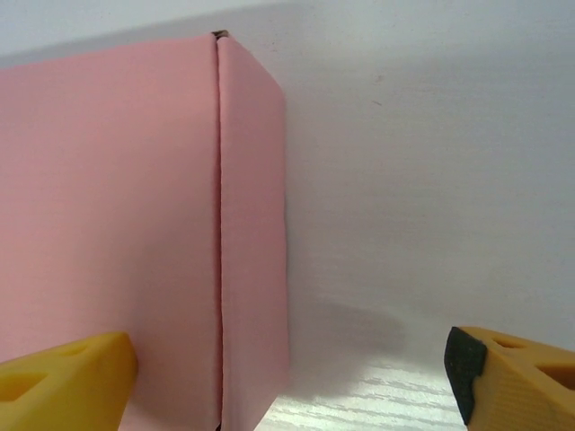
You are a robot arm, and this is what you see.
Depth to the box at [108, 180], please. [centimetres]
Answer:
9.7
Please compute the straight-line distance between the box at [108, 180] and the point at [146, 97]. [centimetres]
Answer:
2.5
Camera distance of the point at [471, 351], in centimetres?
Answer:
8.3
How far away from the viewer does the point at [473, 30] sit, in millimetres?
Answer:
102
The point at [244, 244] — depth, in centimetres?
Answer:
9.5
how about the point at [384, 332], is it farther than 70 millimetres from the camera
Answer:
yes
